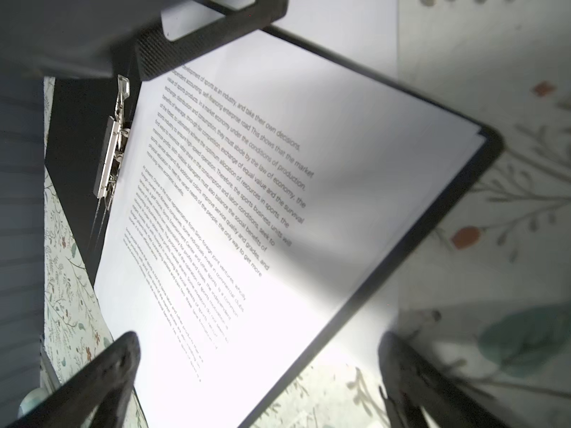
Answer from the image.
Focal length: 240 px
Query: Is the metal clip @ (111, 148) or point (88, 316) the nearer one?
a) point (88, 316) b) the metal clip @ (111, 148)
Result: b) the metal clip @ (111, 148)
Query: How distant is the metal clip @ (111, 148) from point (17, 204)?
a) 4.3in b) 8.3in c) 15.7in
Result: c) 15.7in
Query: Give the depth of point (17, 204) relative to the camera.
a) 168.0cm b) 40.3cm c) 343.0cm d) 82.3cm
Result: b) 40.3cm
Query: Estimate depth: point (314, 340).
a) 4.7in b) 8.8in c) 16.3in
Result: a) 4.7in
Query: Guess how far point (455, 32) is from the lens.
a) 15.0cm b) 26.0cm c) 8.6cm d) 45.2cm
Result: c) 8.6cm
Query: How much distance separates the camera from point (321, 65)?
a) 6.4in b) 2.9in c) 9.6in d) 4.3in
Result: d) 4.3in
